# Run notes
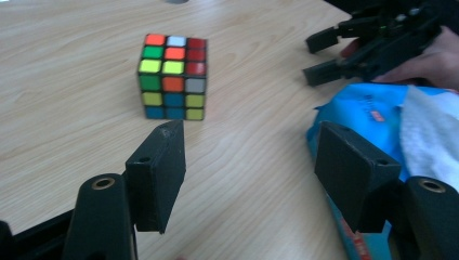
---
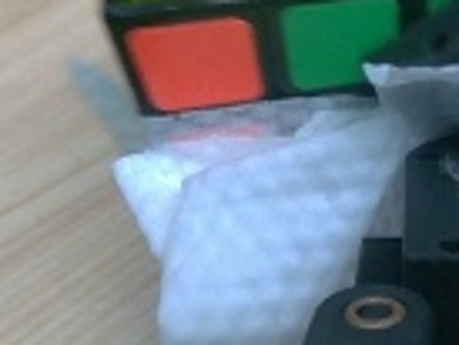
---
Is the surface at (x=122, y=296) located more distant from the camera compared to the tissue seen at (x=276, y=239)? Yes
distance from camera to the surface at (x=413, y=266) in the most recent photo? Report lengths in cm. 7.1 cm
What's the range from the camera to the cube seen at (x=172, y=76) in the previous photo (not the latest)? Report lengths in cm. 18.7 cm
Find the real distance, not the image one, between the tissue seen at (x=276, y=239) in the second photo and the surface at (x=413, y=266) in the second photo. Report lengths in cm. 2.2 cm
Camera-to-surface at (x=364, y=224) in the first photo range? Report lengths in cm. 7.4 cm
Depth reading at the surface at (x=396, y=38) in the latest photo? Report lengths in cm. 9.1 cm
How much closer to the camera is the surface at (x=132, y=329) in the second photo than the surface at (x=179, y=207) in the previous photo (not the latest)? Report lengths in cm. 3.0 cm
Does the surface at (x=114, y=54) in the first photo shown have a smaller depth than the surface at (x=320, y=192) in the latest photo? No
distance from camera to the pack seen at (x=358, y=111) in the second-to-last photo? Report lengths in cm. 18.0 cm
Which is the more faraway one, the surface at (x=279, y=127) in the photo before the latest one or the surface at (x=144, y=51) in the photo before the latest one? The surface at (x=279, y=127) in the photo before the latest one
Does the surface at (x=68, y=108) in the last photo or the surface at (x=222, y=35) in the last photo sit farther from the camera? The surface at (x=68, y=108) in the last photo
